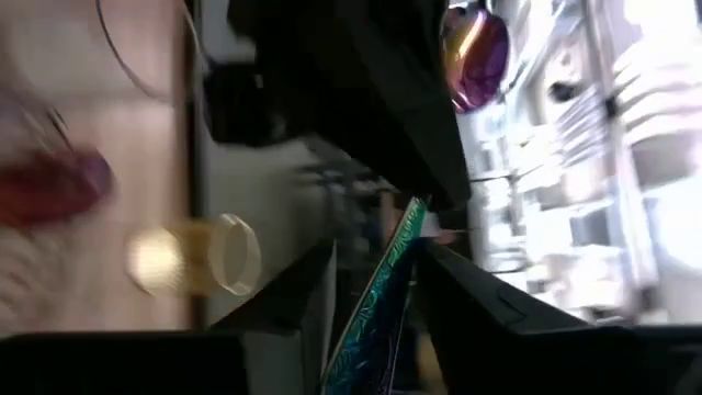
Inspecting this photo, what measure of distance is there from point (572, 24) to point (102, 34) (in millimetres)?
3981

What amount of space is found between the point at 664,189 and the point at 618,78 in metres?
0.954

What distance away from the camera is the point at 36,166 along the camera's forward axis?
24.0 cm

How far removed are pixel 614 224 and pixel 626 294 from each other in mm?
575

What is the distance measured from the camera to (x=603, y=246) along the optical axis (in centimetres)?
302.5

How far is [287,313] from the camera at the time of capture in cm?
6.2

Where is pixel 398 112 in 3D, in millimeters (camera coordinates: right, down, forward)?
(16, -25, 106)

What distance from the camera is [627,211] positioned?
283.2cm

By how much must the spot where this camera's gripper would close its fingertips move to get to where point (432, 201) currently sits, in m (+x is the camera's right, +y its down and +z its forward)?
(0.019, -0.017, 0.010)

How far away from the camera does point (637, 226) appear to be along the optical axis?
2.770 meters

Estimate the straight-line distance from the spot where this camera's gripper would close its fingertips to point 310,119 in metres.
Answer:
0.057

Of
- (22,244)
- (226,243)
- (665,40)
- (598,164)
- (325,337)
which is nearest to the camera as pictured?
(325,337)

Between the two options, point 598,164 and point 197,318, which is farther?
point 598,164

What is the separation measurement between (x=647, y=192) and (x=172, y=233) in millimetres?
3420

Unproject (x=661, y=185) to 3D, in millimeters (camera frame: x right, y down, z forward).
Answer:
(2372, -87, 2614)

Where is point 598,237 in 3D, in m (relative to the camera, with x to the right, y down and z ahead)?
(2.227, 0.352, 3.081)

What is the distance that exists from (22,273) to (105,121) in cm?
15.7

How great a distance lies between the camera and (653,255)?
2704 millimetres

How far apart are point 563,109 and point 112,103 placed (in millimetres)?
3890

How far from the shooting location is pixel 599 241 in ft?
10.076

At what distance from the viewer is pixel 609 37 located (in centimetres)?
290.6

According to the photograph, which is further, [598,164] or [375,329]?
[598,164]

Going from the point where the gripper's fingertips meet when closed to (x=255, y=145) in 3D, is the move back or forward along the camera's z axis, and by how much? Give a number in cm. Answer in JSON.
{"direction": "forward", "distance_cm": 5.6}

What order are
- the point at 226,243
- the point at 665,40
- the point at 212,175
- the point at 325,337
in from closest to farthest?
the point at 325,337, the point at 226,243, the point at 212,175, the point at 665,40

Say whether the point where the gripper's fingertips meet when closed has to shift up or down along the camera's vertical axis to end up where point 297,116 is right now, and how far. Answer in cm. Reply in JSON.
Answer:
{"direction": "up", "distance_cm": 4.9}

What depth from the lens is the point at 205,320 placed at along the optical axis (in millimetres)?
454

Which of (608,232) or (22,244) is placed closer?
(22,244)
